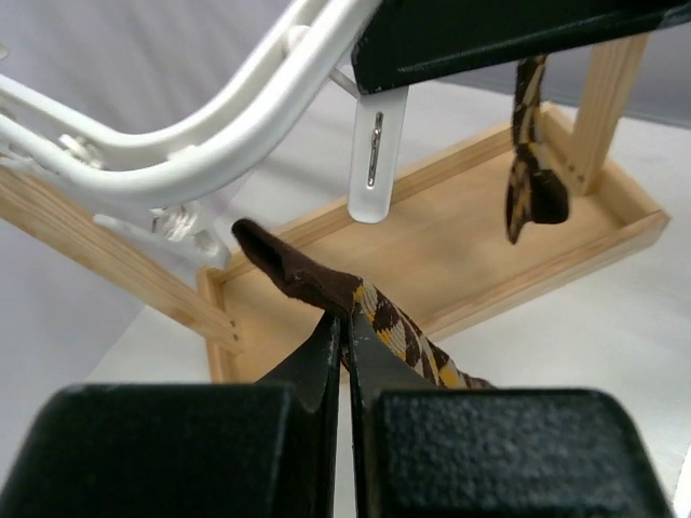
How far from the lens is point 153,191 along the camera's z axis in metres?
0.11

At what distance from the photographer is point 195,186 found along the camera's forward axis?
112 mm

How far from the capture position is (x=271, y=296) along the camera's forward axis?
0.62 m

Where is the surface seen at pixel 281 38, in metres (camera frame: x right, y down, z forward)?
(-0.019, -0.063, 0.119)

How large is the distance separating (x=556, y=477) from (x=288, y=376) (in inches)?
2.41

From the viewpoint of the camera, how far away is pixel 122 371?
2.069ft

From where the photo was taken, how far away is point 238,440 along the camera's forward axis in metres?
0.03

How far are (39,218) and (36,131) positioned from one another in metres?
0.23

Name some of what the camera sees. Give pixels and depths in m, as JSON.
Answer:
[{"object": "dangling clip", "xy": [373, 162], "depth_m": 0.142}, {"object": "sock", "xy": [314, 283], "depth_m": 0.144}]

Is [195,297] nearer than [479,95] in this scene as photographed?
Yes

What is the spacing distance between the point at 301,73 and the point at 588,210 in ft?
1.77

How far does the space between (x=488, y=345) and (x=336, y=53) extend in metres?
0.45

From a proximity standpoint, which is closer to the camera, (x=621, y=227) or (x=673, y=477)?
(x=673, y=477)

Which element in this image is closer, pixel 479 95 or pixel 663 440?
pixel 663 440

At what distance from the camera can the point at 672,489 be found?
0.39m

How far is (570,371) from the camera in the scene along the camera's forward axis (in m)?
0.46

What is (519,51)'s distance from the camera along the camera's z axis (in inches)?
4.57

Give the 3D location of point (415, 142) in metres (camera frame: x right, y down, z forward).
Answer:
(0.108, -0.196, 0.691)
